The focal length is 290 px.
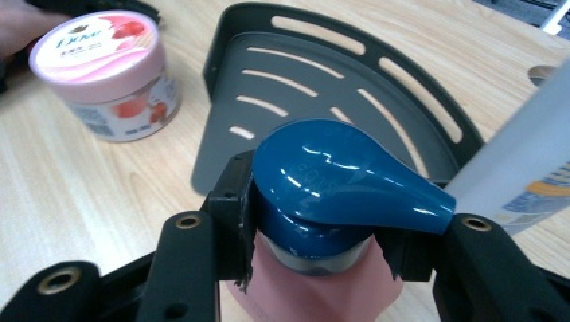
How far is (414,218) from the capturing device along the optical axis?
0.072 m

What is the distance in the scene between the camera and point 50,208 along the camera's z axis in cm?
22.9

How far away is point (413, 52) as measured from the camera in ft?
1.097

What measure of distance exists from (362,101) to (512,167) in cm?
17.2

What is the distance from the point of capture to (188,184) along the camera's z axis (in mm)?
240

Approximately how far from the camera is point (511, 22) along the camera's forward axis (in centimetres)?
36.9

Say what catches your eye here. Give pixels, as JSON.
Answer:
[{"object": "pink bottle", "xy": [316, 295]}]

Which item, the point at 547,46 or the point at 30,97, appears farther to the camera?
the point at 547,46

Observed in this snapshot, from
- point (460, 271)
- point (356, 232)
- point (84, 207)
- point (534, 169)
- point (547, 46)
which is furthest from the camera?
point (547, 46)

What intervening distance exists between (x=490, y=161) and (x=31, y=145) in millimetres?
353

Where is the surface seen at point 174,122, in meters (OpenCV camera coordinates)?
(-0.105, -0.036, 0.277)

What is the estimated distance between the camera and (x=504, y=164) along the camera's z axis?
0.133 meters

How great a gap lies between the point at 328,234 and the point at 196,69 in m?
0.289

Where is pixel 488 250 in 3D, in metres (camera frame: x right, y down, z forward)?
(0.043, 0.019, 0.062)

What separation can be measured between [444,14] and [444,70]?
0.389ft

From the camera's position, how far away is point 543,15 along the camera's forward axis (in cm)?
146.0

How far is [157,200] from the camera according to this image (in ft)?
0.759

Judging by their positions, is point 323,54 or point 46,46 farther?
point 323,54
